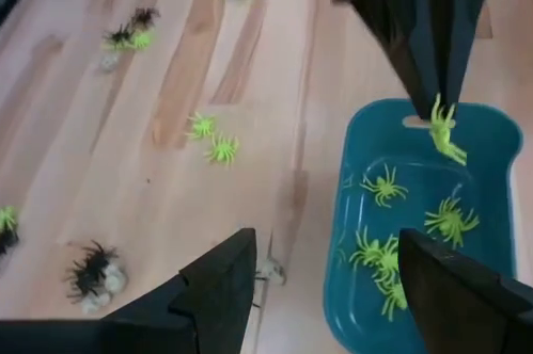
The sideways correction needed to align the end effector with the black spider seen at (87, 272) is 6.7 inches left.
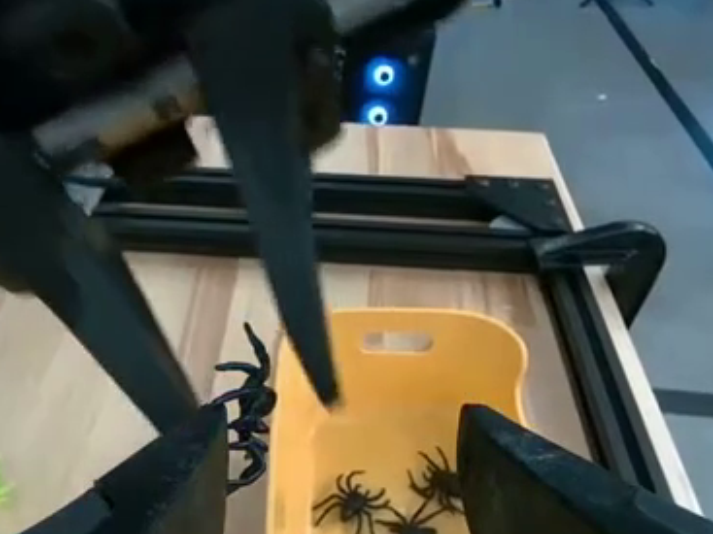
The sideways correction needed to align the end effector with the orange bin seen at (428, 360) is 1.9 inches right.
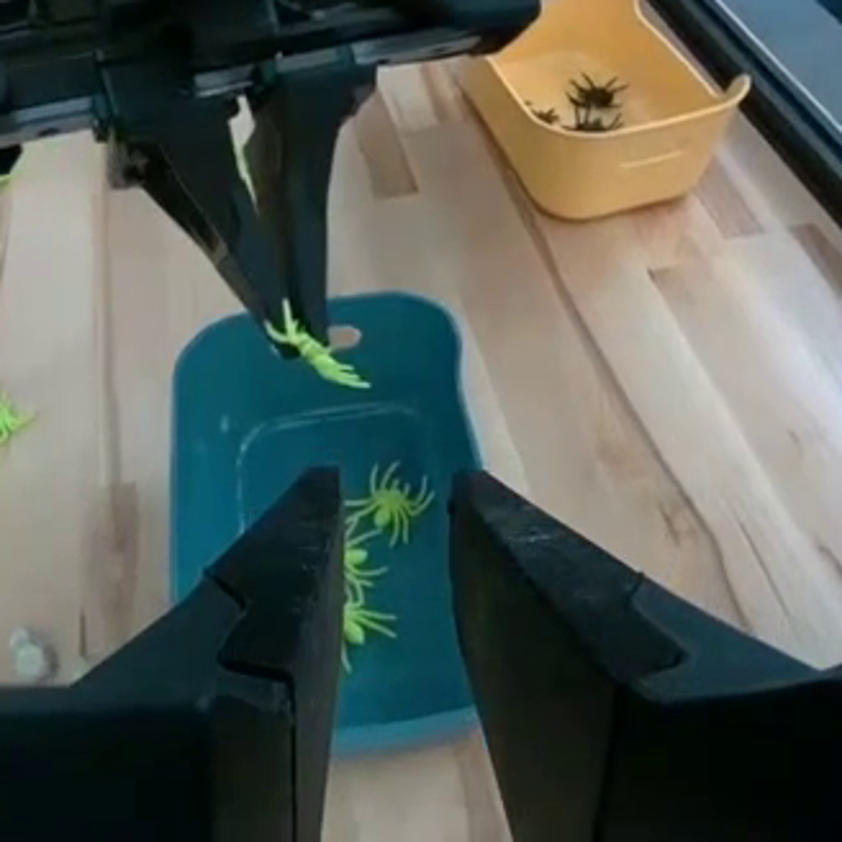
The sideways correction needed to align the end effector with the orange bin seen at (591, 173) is 4.2 inches right.
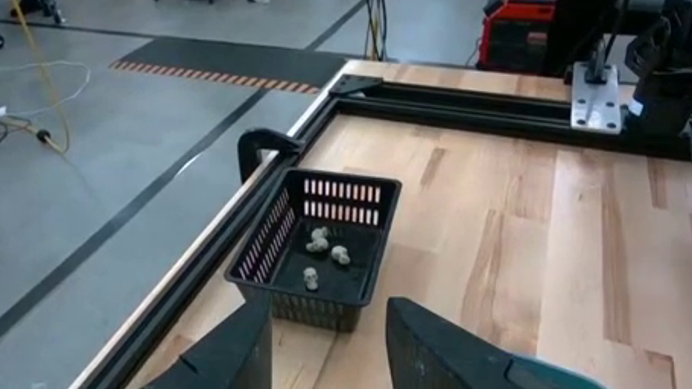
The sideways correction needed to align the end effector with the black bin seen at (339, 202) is 1.6 inches right.
